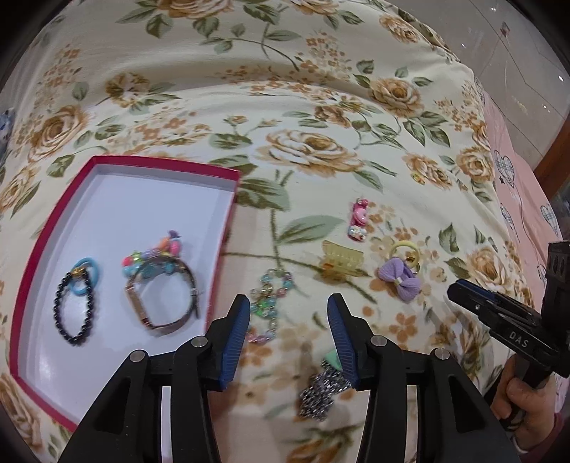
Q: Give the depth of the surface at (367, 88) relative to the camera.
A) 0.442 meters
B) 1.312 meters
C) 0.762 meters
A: A)
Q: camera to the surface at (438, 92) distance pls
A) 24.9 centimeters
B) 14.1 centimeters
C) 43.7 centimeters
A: C)
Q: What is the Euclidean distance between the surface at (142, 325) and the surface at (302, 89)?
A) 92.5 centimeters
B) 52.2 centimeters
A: B)
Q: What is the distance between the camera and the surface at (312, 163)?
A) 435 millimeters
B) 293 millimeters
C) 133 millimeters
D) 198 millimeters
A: B)
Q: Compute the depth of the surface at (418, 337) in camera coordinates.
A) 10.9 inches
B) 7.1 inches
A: B)
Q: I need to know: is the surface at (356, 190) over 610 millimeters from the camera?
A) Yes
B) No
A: B)
